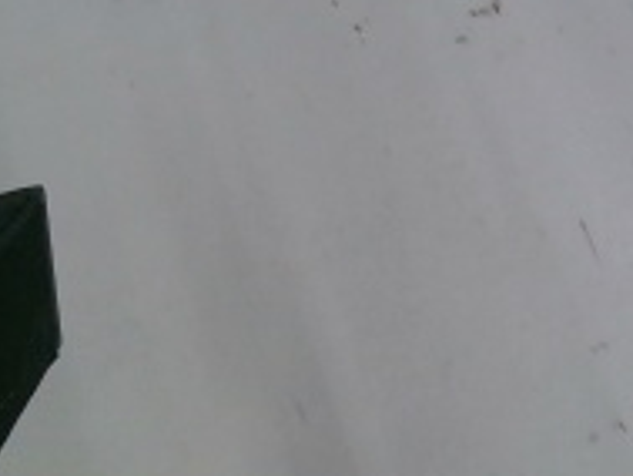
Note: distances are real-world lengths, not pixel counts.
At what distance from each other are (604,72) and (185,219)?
0.175 meters

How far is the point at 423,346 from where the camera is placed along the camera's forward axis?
0.263 metres

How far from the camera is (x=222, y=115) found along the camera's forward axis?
0.266m

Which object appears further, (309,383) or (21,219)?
(309,383)

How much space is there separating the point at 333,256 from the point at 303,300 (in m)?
0.019

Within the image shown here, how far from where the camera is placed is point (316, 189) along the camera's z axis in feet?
0.875

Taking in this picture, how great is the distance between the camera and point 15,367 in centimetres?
8.6

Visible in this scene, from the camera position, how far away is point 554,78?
11.20 inches

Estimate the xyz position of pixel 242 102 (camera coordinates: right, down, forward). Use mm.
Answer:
(-27, -51, 268)

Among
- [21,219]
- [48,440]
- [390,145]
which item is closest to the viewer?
[21,219]

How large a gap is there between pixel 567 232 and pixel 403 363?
8.0cm

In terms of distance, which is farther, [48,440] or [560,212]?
[560,212]

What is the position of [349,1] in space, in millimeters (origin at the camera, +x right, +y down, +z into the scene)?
(13, -92, 278)

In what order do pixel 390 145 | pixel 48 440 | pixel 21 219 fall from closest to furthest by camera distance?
pixel 21 219, pixel 48 440, pixel 390 145

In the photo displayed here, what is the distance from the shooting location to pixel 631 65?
289 mm

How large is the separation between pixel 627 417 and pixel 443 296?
0.260ft

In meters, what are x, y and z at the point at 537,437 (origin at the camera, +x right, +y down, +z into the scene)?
(0.078, 0.070, 0.264)

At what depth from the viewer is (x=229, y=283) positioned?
25.8 centimetres

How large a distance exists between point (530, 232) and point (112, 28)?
0.571ft

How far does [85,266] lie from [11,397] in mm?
174

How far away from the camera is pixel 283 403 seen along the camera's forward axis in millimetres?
255

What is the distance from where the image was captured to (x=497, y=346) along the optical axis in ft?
0.875

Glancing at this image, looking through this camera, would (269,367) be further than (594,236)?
No
